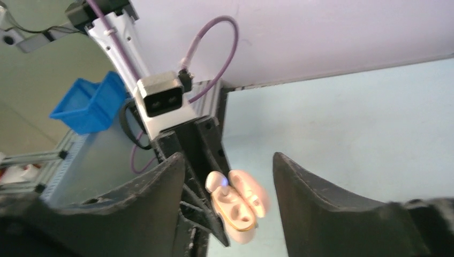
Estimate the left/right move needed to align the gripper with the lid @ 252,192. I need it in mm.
21 millimeters to the right
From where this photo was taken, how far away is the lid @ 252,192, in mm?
191 millimeters
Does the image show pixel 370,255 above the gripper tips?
no
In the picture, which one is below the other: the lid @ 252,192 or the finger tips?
the lid @ 252,192
